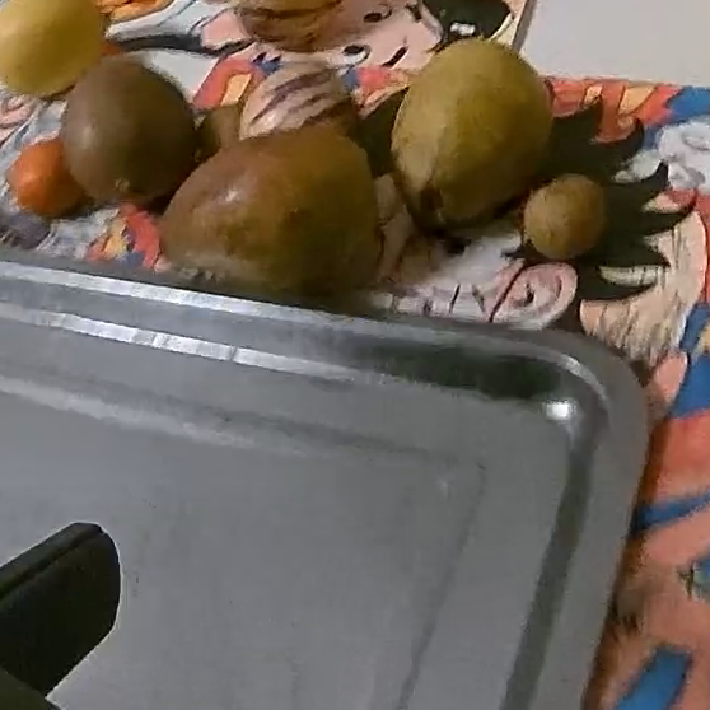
Query: Looking from the camera, should the label 'the yellow-green round fruit seen at (43, 36) is on the left of the larger brown-green fruit seen at (470, 131)' be rejected?
Result: No
Query: Which side edge of the image does the yellow-green round fruit seen at (43, 36) manage to be nearer to than the larger brown-green fruit seen at (470, 131), right or left?
Result: Left
Query: Between saying the empty grey metal tray seen at (187, 434) is on the photo's right and saying it is on the photo's left, which is accurate, the first or the second?
Result: The second
